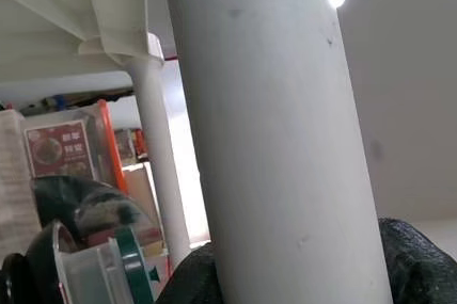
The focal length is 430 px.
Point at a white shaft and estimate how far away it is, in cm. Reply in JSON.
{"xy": [279, 144], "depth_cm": 6.3}
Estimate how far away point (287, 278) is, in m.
0.064
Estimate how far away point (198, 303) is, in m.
0.069
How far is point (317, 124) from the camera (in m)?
0.065
